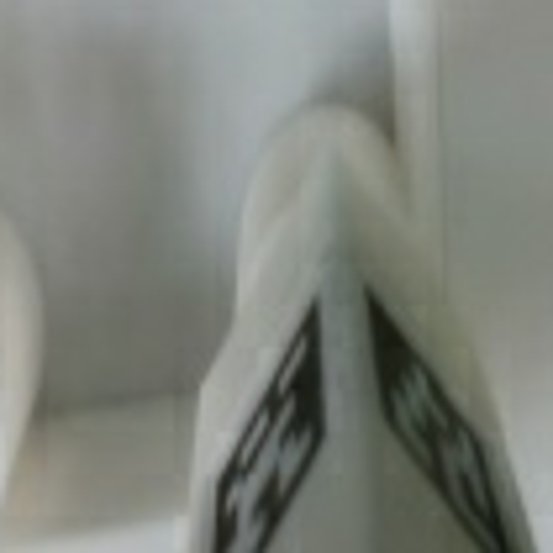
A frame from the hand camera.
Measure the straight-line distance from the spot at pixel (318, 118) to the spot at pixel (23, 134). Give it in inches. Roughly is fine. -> About 2 inches
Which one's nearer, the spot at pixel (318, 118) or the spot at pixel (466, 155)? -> The spot at pixel (466, 155)
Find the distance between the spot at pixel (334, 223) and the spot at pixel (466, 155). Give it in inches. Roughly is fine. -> About 1 inch
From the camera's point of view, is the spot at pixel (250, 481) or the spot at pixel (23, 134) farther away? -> The spot at pixel (23, 134)
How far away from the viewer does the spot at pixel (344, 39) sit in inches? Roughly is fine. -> About 6 inches
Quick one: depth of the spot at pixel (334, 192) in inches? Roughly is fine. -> About 5 inches
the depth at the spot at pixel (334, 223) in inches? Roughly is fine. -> About 4 inches
